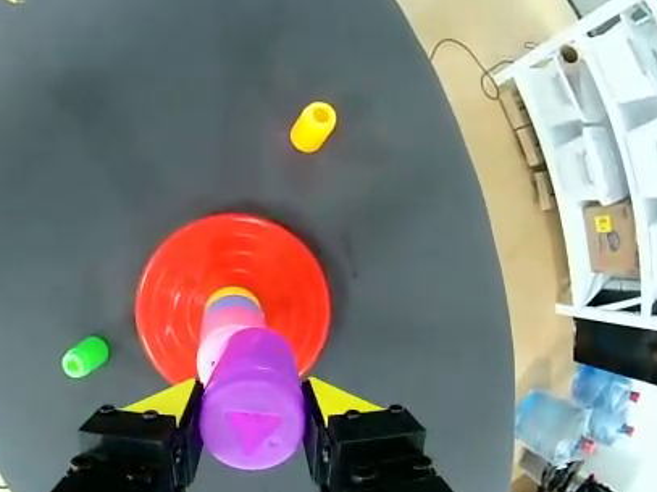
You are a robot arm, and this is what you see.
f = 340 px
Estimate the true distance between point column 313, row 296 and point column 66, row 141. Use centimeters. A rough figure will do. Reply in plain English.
Around 28 cm, point to point.
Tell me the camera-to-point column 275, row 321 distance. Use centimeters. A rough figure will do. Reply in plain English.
The camera is 28 cm from point column 275, row 321.
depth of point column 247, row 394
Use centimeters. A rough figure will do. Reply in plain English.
9 cm.
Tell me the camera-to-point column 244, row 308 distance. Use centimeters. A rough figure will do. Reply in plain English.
Maybe 21 cm.
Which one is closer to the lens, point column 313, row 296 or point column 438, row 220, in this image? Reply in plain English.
The nearer one is point column 313, row 296.
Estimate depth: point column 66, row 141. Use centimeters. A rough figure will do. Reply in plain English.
25 cm.
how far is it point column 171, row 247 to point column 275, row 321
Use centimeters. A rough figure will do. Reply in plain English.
~11 cm
